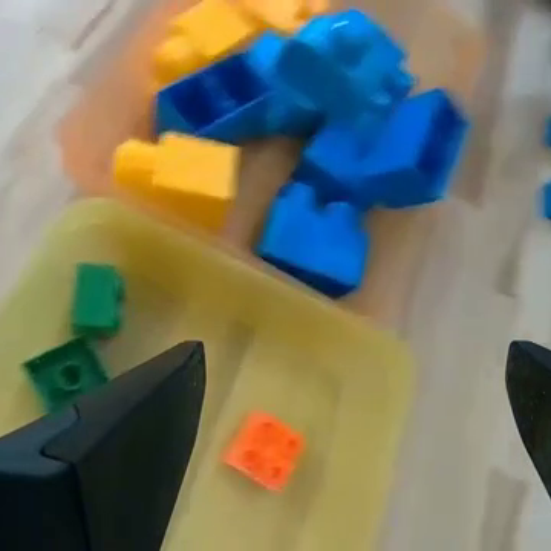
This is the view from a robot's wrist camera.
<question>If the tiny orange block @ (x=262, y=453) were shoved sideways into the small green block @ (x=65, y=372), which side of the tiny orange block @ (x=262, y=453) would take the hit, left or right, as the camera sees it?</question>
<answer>left</answer>
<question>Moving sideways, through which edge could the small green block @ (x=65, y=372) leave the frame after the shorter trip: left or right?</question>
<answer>left</answer>
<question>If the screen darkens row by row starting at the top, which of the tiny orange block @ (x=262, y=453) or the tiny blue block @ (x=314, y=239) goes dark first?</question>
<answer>the tiny blue block</answer>
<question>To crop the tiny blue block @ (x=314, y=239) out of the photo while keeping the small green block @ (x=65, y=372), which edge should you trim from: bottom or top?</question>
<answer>top</answer>
